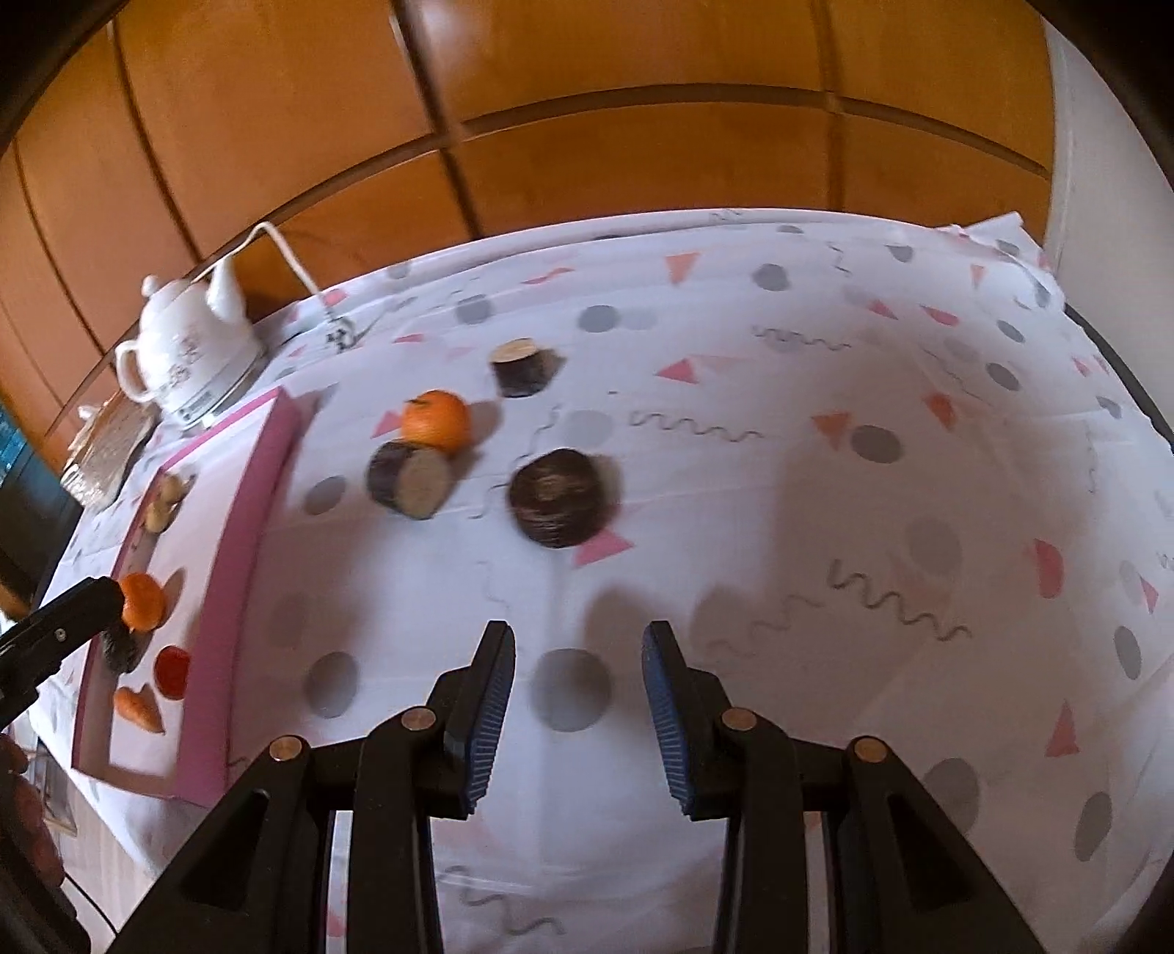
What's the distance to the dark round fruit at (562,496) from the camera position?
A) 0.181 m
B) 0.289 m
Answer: A
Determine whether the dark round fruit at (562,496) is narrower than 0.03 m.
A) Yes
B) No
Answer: B
